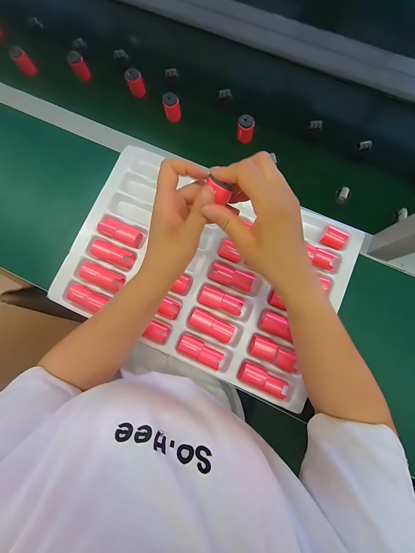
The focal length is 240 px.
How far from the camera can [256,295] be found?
40.9 centimetres

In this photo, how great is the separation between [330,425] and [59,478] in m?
0.281

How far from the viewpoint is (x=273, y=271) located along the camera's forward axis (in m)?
0.237

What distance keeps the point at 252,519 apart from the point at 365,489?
113 millimetres

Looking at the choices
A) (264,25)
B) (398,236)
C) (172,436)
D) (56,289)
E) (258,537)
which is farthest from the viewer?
(264,25)

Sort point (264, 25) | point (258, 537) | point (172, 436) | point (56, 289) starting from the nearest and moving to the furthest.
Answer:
point (258, 537)
point (172, 436)
point (56, 289)
point (264, 25)

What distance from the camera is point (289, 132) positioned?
0.595 meters

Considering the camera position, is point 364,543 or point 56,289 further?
point 56,289

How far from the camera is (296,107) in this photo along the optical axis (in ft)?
1.888

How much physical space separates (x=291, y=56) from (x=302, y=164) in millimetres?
236

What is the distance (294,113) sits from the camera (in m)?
0.580

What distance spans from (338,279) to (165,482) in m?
0.366

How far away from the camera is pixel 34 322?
1.468 feet

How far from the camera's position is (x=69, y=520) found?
0.528 ft

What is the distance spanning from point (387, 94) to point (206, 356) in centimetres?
65.2

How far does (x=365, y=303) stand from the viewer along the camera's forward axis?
2.157 ft

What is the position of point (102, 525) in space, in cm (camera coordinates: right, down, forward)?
(-7.1, 17.0, 16.6)

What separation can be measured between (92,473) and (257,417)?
1.425ft

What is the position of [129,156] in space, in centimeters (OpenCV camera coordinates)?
(-14.4, -22.2, 45.1)

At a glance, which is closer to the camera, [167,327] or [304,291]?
[304,291]

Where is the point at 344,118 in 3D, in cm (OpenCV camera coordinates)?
(30.9, -35.6, 54.6)

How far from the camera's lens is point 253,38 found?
0.554 meters

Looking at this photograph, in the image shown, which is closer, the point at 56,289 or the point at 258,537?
the point at 258,537
